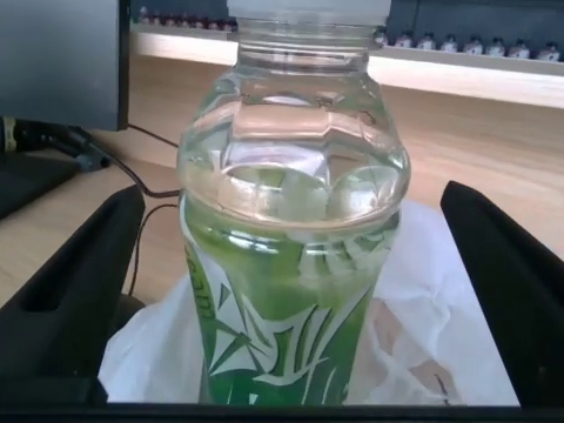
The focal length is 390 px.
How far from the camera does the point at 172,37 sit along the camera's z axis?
33.1 centimetres

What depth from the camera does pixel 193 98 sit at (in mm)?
449

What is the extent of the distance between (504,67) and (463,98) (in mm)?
99

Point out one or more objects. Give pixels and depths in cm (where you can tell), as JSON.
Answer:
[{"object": "bag", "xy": [445, 307], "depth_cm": 25.3}, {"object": "bottle", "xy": [293, 246]}]

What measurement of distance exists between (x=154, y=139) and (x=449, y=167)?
35.1 cm

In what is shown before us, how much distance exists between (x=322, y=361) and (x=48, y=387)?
0.266 feet

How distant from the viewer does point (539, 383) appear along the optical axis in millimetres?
79

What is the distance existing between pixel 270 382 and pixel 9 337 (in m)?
0.077

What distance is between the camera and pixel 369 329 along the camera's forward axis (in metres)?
0.262

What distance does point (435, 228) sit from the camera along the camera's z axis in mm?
261

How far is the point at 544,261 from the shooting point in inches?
3.43

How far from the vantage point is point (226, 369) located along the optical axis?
0.126 metres

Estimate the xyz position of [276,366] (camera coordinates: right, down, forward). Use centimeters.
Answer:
(-0.2, 4.6, 11.6)

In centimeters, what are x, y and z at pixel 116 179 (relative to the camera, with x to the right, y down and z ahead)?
(-21.1, -4.1, 48.5)

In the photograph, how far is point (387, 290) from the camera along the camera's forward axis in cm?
26.0

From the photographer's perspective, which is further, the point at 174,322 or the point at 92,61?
the point at 92,61

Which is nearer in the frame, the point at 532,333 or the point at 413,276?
the point at 532,333

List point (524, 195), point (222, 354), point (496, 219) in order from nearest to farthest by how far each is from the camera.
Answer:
point (496, 219), point (222, 354), point (524, 195)
